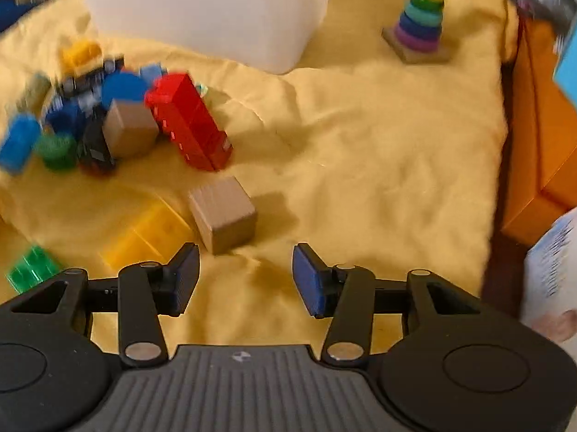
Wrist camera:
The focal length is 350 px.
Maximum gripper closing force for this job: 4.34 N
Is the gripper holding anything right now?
No, its two fingers are open with nothing held between them.
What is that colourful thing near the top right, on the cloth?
A stack of coloured rings
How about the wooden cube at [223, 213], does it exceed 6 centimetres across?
no
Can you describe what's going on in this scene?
A black two-fingered gripper reaches over a surface covered with a wrinkled yellow cloth. Colourful blocks are scattered mostly on the left, and there is a white object at the top and a stack of coloured rings near the top right.
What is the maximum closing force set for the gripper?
4.34 N
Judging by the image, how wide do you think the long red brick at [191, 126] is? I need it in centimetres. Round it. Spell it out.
three centimetres
